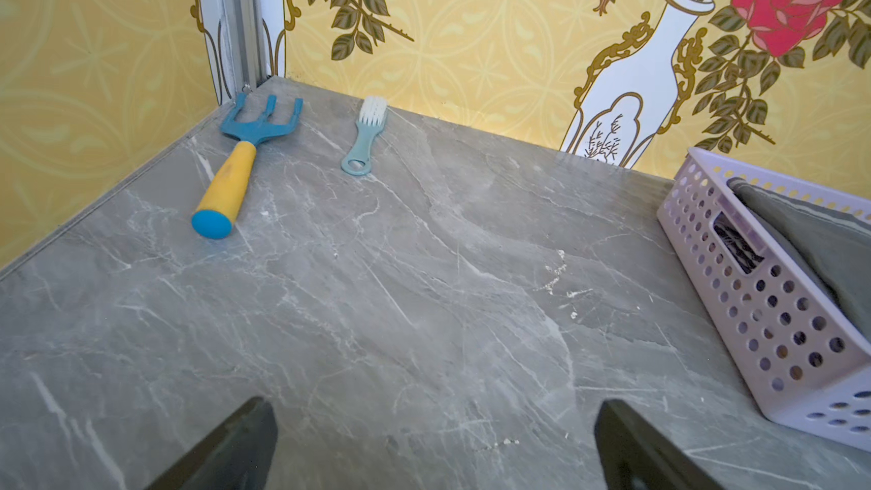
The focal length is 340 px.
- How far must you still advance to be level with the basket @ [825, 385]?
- 7.8 centimeters forward.
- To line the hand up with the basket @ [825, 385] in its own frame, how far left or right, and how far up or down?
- It's 23.7 centimeters to the right and 8.4 centimeters down in the gripper's frame.
